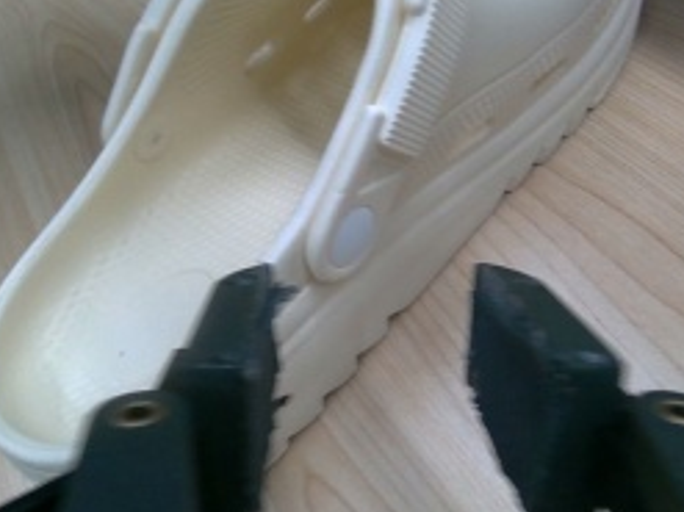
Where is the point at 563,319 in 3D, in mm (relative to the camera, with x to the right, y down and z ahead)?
(31, 9, 85)

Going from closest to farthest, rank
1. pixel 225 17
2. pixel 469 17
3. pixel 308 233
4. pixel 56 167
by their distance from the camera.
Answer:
pixel 308 233, pixel 469 17, pixel 225 17, pixel 56 167

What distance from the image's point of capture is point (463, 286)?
190 millimetres

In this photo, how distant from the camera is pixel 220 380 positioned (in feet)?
0.23

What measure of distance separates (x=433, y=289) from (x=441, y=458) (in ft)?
0.18

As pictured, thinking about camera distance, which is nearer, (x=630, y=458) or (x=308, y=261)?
(x=630, y=458)

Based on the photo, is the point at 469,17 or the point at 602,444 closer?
the point at 602,444

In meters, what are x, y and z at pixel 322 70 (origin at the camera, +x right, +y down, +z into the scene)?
(-0.007, -0.066, 0.218)

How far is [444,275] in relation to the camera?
0.636 ft

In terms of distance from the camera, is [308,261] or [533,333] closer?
[533,333]

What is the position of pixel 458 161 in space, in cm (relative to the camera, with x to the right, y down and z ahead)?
(3.3, -2.7, 17.3)

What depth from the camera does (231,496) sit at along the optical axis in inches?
2.87

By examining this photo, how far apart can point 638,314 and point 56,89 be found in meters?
0.28

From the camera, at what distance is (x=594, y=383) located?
74mm

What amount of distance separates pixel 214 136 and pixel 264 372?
0.14 m

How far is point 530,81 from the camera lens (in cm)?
18.0

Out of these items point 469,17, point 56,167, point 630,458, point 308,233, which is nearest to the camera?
point 630,458

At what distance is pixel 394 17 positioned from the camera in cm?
12.4

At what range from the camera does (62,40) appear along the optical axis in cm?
32.6

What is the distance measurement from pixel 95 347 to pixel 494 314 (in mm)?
123

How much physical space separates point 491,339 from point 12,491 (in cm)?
16.8

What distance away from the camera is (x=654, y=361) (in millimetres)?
165

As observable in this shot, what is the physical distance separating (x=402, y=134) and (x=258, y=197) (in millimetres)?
88
